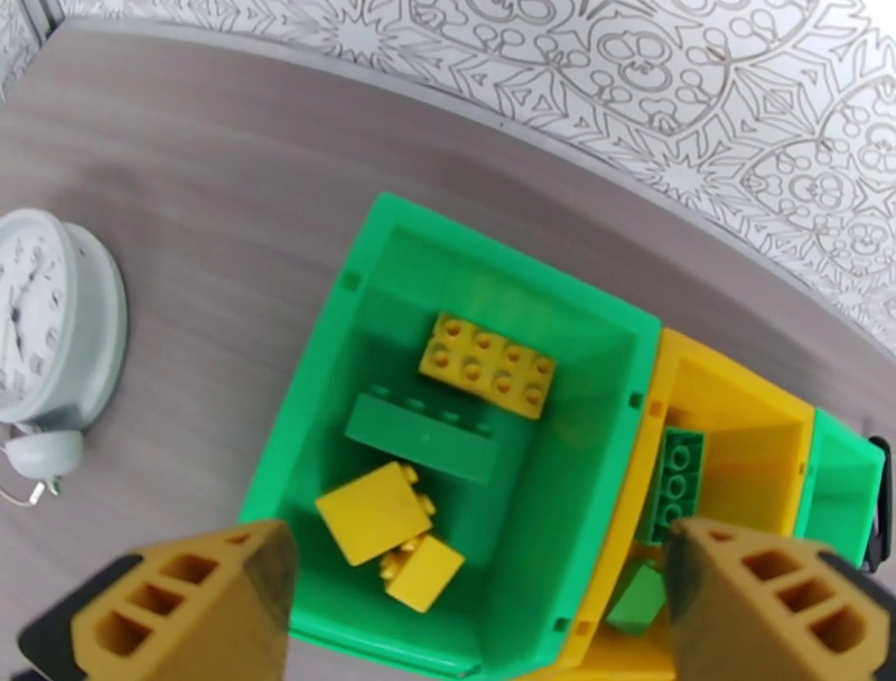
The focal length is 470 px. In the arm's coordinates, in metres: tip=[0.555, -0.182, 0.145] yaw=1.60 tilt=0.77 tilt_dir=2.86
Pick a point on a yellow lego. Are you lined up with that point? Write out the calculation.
Yellow lego: at (468, 357)
Where the gripper would land if lowered vertically: (405, 500)
Error right in the image ≈ 0.033 m
Error up in the image ≈ 0.064 m
Image right, in the arm's axes = (cos(yaw), sin(yaw)) = (cos(1.60), sin(1.60)) = (-0.029, 1.000)
Image up, in the arm's axes = (-sin(yaw), cos(yaw)) = (-1.000, -0.029)
Move = error right * image right + error up * image up = 0.033 * (-0.029, 1.000) + 0.064 * (-1.000, -0.029) = (-0.065, 0.031) m
New position = tip + move = (0.555, -0.182) + (-0.065, 0.031) = (0.490, -0.151) m
Length of the move = sqrt((-0.065)^2 + 0.031^2) = 0.072 m
Lined up (within 0.02 m)? 0.072 >= 0.02, so no
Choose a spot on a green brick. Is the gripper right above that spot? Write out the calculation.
Green brick: at (412, 431)
Where the gripper would land if lowered vertically: (405, 500)
Error right in the image ≈ 0.003 m
Error up in the image ≈ 0.029 m
Image right, in the arm's axes = (cos(yaw), sin(yaw)) = (cos(1.60), sin(1.60)) = (-0.029, 1.000)
Image up, in the arm's axes = (-sin(yaw), cos(yaw)) = (-1.000, -0.029)
Move = error right * image right + error up * image up = 0.003 * (-0.029, 1.000) + 0.029 * (-1.000, -0.029) = (-0.029, 0.002) m
New position = tip + move = (0.555, -0.182) + (-0.029, 0.002) = (0.526, -0.180) m
Length of the move = sqrt((-0.029)^2 + 0.002^2) = 0.029 m
Lined up (within 0.02 m)? 0.029 >= 0.02, so no
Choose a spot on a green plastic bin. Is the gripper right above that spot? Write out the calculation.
Green plastic bin: at (526, 528)
Where the gripper would land if lowered vertically: (405, 500)
Error right in the image ≈ 0.055 m
Error up in the image ≈ -0.015 m
Image right, in the arm's axes = (cos(yaw), sin(yaw)) = (cos(1.60), sin(1.60)) = (-0.029, 1.000)
Image up, in the arm's axes = (-sin(yaw), cos(yaw)) = (-1.000, -0.029)
Move = error right * image right + error up * image up = 0.055 * (-0.029, 1.000) + (-0.015) * (-1.000, -0.029) = (0.013, 0.055) m
New position = tip + move = (0.555, -0.182) + (0.013, 0.055) = (0.568, -0.127) m
Length of the move = sqrt(0.013^2 + 0.055^2) = 0.057 m
Lined up (within 0.02 m)? 0.057 >= 0.02, so no
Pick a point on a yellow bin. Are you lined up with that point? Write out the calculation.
Yellow bin: at (757, 427)
Where the gripper would land if lowered vertically: (405, 500)
Error right in the image ≈ 0.194 m
Error up in the image ≈ 0.023 m
Image right, in the arm's axes = (cos(yaw), sin(yaw)) = (cos(1.60), sin(1.60)) = (-0.029, 1.000)
Image up, in the arm's axes = (-sin(yaw), cos(yaw)) = (-1.000, -0.029)
Move = error right * image right + error up * image up = 0.194 * (-0.029, 1.000) + 0.023 * (-1.000, -0.029) = (-0.029, 0.193) m
New position = tip + move = (0.555, -0.182) + (-0.029, 0.193) = (0.526, 0.011) m
Length of the move = sqrt((-0.029)^2 + 0.193^2) = 0.195 m
Lined up (within 0.02 m)? 0.195 >= 0.02, so no
